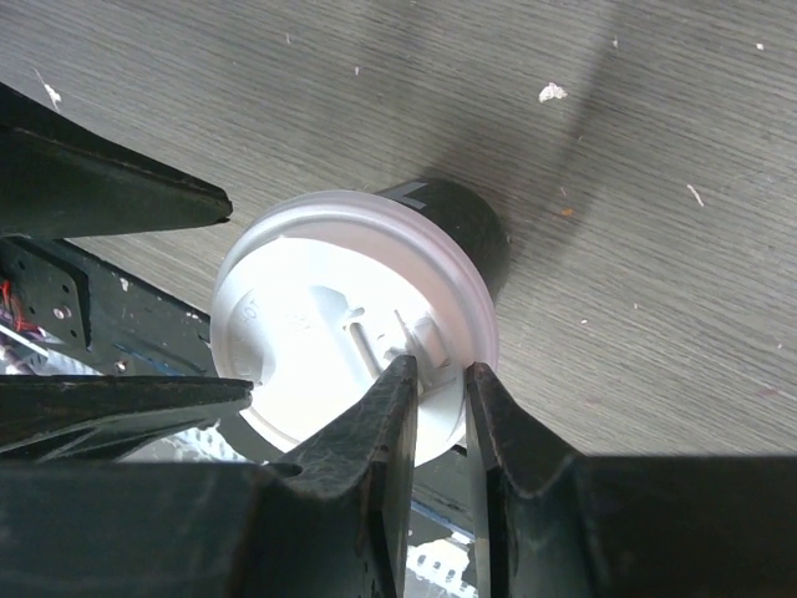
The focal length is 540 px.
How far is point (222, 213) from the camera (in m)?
0.174
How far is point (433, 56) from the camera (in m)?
0.210
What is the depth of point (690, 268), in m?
0.211
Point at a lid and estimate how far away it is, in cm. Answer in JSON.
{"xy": [350, 287], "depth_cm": 14.5}
